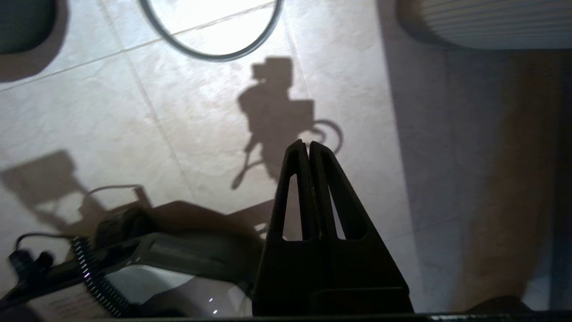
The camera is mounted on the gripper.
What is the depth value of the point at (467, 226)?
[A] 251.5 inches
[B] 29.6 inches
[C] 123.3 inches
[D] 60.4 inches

B

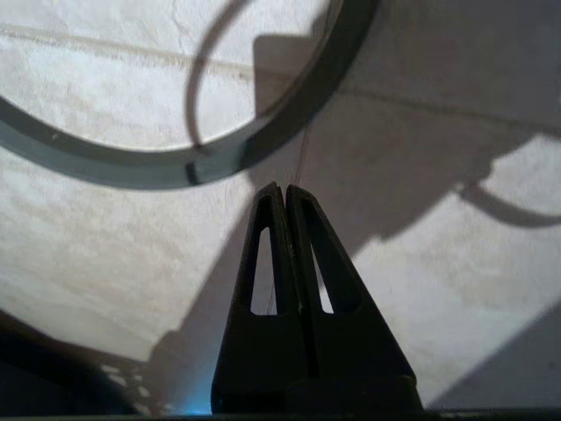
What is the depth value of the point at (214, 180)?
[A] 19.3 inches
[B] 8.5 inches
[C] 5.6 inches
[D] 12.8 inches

B

